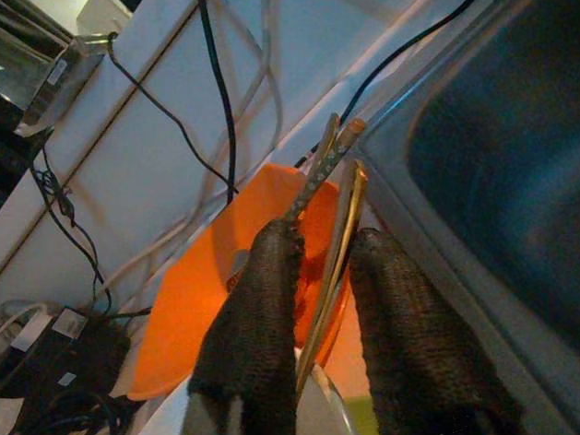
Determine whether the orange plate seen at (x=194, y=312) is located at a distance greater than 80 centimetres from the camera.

No

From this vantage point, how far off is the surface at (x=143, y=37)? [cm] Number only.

36.9

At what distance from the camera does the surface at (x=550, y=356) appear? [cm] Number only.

14.0

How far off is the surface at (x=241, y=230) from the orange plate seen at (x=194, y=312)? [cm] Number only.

8.7

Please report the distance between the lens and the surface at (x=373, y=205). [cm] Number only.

29.4

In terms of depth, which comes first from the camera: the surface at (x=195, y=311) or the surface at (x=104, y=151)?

surface at (x=195, y=311)

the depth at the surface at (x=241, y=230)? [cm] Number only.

35.5

